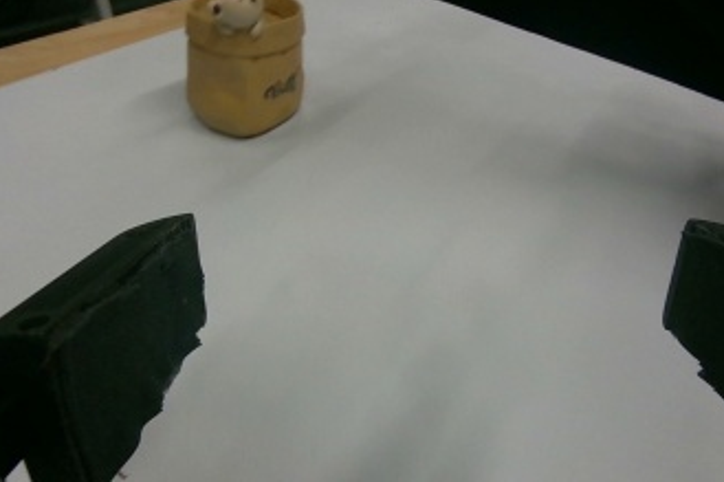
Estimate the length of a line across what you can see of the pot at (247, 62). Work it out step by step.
Physical size ~ 7.4 cm
Opposite edges: (188, 52), (302, 52)
Size in pixels = 302 - 188 = 114 px
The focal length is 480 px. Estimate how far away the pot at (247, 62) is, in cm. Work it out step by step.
Distance from the camera = focal length * physical size / size in pixels = 480 * 7.4 / 114 = 31.2 cm
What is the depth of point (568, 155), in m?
0.378
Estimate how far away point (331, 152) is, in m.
0.339
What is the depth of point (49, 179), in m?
0.283
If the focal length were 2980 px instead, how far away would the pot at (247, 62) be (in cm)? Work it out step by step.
Distance from the camera = focal length * physical size / size in pixels = 2980 * 7.4 / 114 = 193.4 cm
